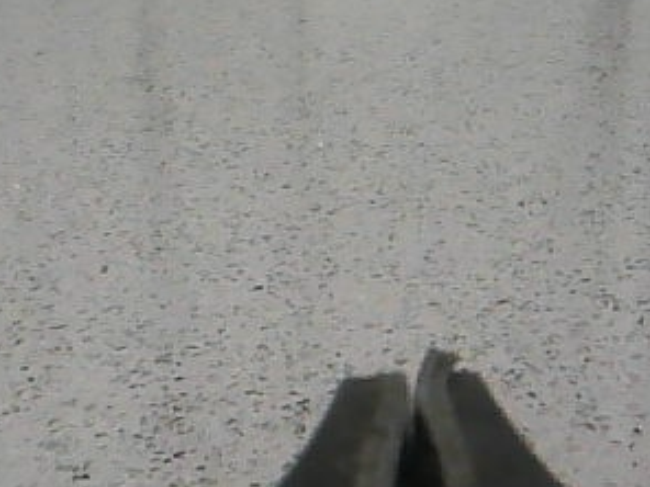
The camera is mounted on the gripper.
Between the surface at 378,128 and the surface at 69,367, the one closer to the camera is the surface at 69,367.
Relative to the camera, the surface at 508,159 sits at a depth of 363 mm.
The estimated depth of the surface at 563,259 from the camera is 299 mm.
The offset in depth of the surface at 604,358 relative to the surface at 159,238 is -76 mm.
